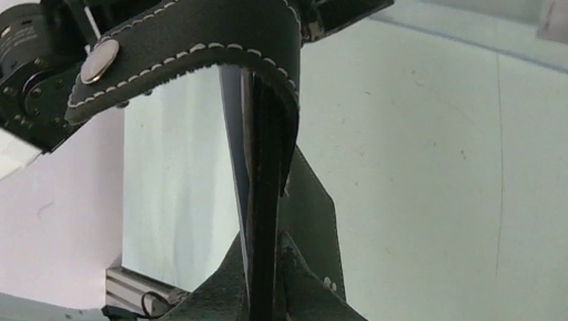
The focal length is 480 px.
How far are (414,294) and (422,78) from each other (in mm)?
180

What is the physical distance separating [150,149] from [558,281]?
61.3cm

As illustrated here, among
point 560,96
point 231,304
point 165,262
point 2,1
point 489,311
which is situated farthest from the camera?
point 2,1

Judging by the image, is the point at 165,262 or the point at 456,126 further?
the point at 165,262

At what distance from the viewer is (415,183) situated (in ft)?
1.311

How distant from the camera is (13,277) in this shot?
2.598 ft

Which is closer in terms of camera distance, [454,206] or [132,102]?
[454,206]

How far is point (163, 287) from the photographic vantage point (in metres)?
0.731

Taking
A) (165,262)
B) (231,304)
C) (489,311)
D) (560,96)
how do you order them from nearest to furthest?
(231,304), (560,96), (489,311), (165,262)

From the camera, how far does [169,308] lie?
700 mm

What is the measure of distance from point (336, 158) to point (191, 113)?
0.284 meters

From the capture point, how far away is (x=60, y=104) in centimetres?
27.9

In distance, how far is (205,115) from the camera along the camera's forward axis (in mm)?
647

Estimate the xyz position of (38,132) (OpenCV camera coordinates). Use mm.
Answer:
(-151, -17, 287)

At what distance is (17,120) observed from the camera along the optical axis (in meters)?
0.277

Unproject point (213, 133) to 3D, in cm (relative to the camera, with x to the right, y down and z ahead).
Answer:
(-9.4, -3.5, 63.0)

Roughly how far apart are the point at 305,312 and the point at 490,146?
0.310 metres

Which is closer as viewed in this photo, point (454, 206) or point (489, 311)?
point (489, 311)

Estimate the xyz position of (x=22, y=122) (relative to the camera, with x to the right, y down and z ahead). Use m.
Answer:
(-0.156, -0.023, 0.279)

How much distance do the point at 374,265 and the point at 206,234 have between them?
280 mm

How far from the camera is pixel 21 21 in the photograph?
28.6cm

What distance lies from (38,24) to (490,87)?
1.007 ft

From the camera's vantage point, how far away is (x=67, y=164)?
0.848m
